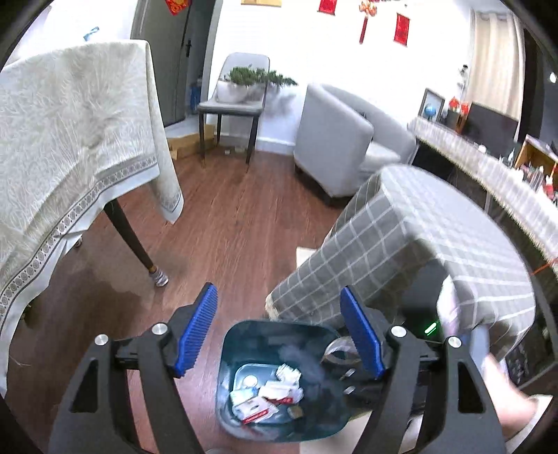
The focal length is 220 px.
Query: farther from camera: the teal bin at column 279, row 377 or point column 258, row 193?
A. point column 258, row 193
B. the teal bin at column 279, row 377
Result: A.
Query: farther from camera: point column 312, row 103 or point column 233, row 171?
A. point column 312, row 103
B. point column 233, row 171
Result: B.
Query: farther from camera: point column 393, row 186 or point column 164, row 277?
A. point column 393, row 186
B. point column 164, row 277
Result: B.
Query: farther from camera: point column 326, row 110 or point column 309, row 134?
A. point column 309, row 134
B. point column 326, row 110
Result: A.
